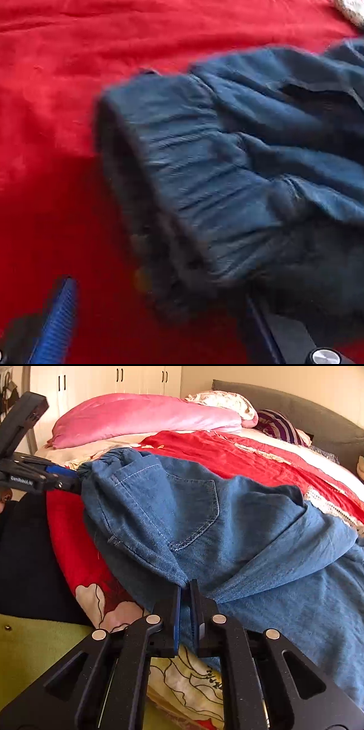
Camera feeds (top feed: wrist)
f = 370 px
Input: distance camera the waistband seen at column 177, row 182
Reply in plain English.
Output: The waistband seen at column 177, row 182 is at a depth of 125 millimetres.
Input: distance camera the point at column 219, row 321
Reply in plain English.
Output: The point at column 219, row 321 is at a depth of 143 millimetres.
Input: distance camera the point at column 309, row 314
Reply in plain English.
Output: The point at column 309, row 314 is at a depth of 129 millimetres.
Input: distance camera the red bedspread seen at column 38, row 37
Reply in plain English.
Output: The red bedspread seen at column 38, row 37 is at a depth of 244 millimetres.
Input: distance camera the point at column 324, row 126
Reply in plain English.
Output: The point at column 324, row 126 is at a depth of 160 millimetres.
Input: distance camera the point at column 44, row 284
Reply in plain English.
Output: The point at column 44, row 284 is at a depth of 140 millimetres.
